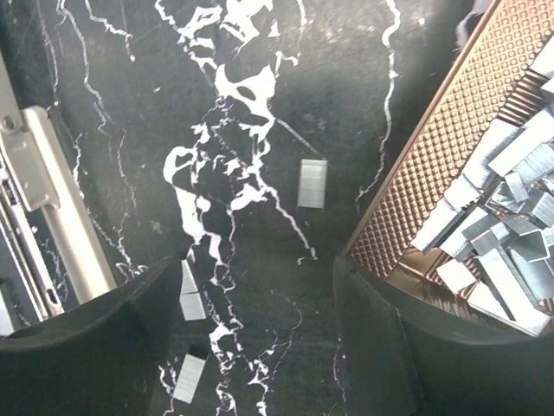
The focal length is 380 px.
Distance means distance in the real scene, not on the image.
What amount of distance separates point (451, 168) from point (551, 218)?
39mm

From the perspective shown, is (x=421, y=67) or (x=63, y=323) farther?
(x=421, y=67)

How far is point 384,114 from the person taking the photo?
170 mm

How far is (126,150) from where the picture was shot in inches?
7.38

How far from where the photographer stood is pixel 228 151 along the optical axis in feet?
0.598

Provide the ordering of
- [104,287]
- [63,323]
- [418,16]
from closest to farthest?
[63,323]
[418,16]
[104,287]

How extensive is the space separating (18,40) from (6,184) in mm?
70

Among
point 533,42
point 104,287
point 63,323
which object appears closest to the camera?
point 63,323

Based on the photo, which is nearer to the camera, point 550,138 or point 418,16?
point 550,138

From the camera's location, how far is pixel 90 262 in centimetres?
20.1

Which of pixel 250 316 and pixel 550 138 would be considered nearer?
pixel 550 138

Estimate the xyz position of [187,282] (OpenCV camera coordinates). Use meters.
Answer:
(-0.050, 0.042, 0.207)

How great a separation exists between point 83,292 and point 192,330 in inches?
2.55

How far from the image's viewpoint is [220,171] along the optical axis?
0.186 meters

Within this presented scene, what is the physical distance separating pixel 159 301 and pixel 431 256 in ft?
0.331

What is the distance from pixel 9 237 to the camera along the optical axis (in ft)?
0.585

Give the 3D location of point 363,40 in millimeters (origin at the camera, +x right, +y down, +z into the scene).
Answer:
(37, -71, 161)

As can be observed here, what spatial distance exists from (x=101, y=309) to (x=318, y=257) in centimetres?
12.2

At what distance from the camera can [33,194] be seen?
176mm

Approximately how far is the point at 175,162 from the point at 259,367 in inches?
5.09

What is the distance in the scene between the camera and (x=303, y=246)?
0.194m

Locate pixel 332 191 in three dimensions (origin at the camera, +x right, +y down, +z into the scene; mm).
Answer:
(27, -8, 183)

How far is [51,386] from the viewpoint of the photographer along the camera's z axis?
0.064m
